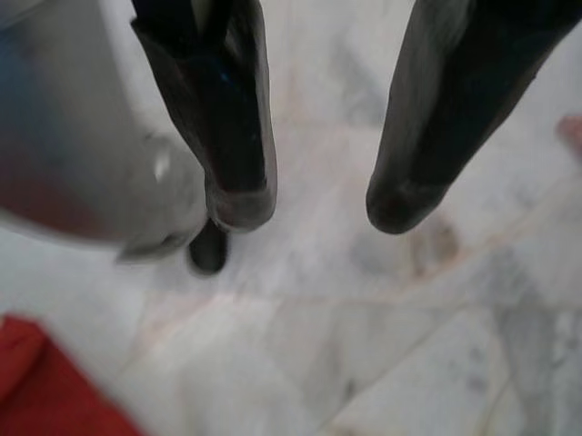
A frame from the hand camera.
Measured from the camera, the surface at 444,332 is 60.7 centimetres away.
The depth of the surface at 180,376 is 57.0 centimetres.
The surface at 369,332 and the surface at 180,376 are 31.5 centimetres apart.
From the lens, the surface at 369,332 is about 59.8 centimetres away.
